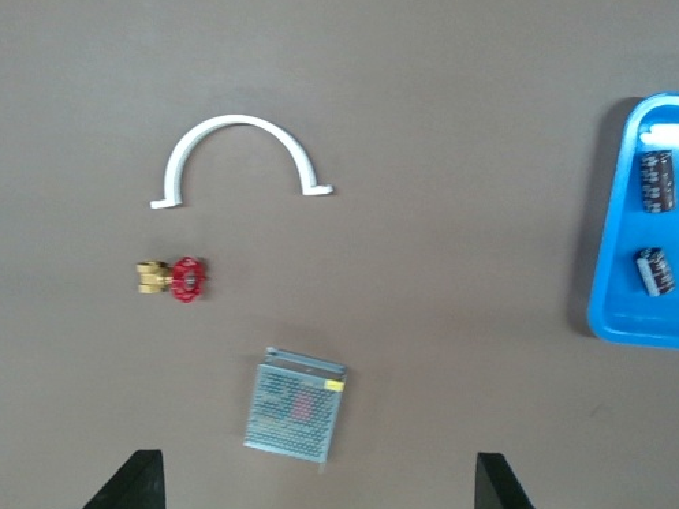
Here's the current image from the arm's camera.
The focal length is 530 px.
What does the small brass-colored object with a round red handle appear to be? It appears to be a small valve.
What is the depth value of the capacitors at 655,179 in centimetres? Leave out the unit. 53.5
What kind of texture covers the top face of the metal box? It is covered in a perforated, mesh-like grid of small holes.
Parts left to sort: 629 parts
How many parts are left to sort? There are 629 parts left to sort.
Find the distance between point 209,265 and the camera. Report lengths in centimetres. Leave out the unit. 62.7
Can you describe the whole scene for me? Several hardware items are spread out on a plain grey surface, including a white arch-shaped piece, a brass fitting with a red wheel, and a metal box. A blue tray holding two dark cylinders is partly visible at the right edge. Two dark gripper fingers poke in at the bottom.
